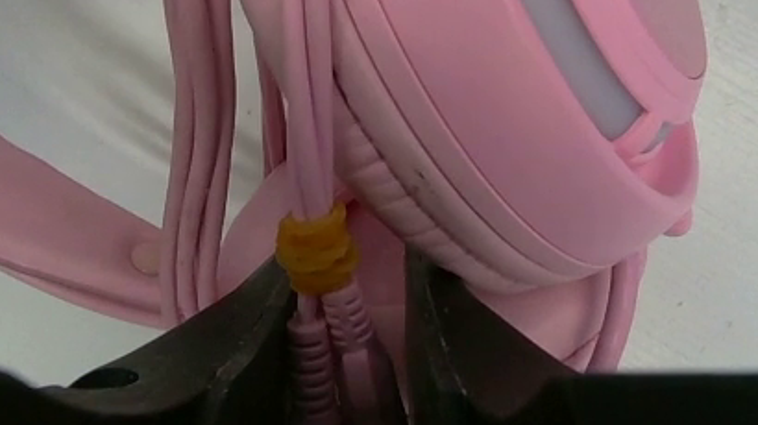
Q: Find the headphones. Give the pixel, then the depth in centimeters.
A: 420,113, 10 centimeters
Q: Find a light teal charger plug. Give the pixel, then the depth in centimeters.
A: I can't tell, because I don't see any light teal charger plug.
